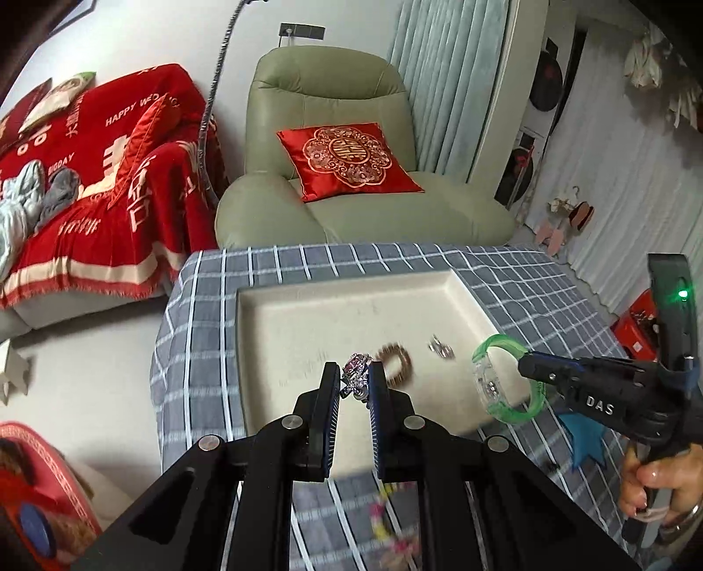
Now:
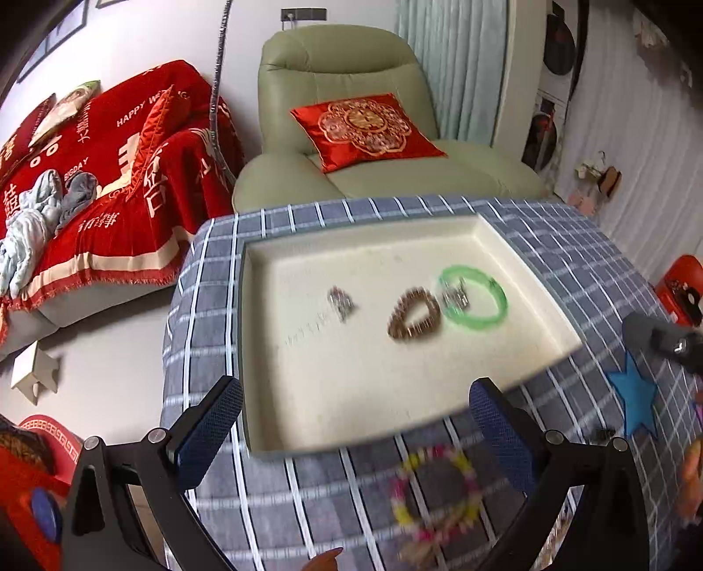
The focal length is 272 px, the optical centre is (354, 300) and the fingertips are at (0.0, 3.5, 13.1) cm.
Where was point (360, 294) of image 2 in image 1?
[342, 341]
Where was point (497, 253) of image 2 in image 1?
[464, 306]
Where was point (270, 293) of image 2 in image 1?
[260, 336]
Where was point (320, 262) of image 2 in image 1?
[306, 309]
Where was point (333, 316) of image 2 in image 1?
[318, 364]
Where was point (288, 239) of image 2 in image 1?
[277, 288]
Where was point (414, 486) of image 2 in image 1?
[388, 508]
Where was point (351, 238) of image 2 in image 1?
[334, 288]
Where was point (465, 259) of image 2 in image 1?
[435, 310]
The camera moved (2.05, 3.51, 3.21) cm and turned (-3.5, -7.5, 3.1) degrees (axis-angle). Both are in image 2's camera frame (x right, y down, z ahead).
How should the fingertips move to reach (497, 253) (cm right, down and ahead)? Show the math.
In image 1: (464, 306)
Lens distortion: too large to triangulate
Estimated depth: about 29.6 cm
Right of the camera: about 17.4 cm
Down from the camera: about -5.7 cm
Offset = (right, down, depth) - fingertips = (17.4, -5.7, 29.6) - (0.0, 3.5, 13.1) = (17.4, -9.2, 16.5) cm
Would closing now pinch that exact spot? no
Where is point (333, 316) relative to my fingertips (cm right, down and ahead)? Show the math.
In image 1: (318, 364)
Lens distortion: too large to triangulate
Estimated depth: about 23.8 cm
Right of the camera = (x - centre x) * depth / focal length = (333 - 354) * 23.8 / 272 = -1.8 cm
Down from the camera = (y - centre y) * depth / focal length = (316 - 300) * 23.8 / 272 = 1.4 cm
Offset = (right, down, depth) - fingertips = (-1.8, 1.4, 23.8) - (0.0, 3.5, 13.1) = (-1.8, -2.1, 10.7) cm
Would closing now pinch that exact spot? no
